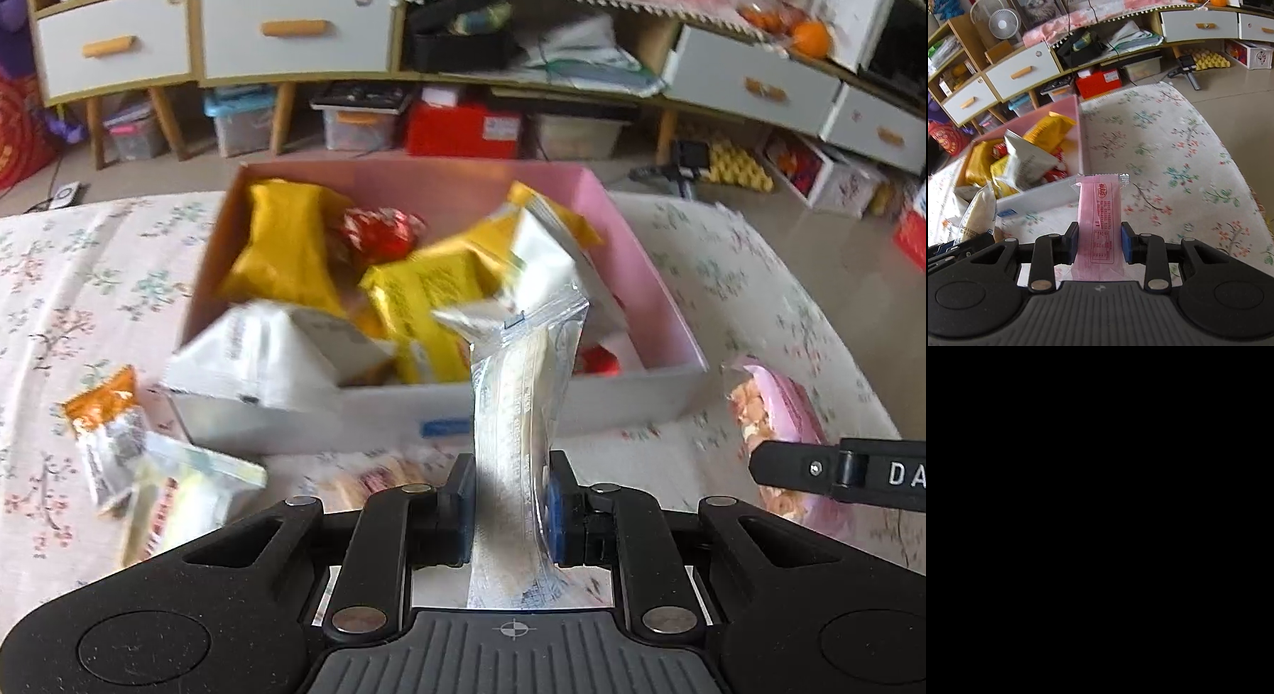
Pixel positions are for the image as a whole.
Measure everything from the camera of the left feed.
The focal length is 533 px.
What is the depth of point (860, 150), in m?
1.161
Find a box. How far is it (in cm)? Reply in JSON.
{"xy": [648, 266], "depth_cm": 31.3}
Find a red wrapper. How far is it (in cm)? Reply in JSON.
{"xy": [380, 230], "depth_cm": 31.2}
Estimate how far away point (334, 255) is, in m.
0.298
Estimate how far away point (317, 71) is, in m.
0.867
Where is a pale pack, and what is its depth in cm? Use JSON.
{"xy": [186, 486], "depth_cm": 19.7}
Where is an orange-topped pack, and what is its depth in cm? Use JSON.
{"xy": [107, 429], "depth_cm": 20.5}
